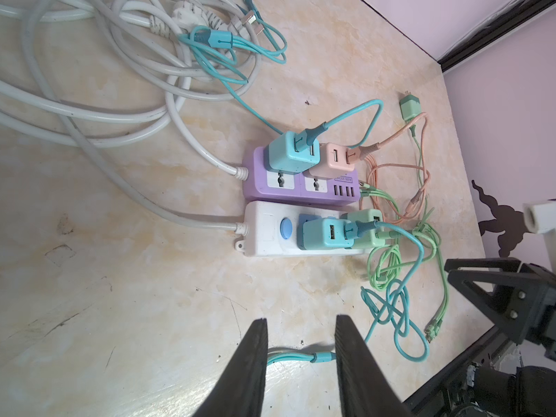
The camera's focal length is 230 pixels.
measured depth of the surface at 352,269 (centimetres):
32
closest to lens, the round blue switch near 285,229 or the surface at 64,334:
surface at 64,334
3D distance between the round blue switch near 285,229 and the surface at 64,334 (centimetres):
18
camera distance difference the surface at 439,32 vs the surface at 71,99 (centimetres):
42
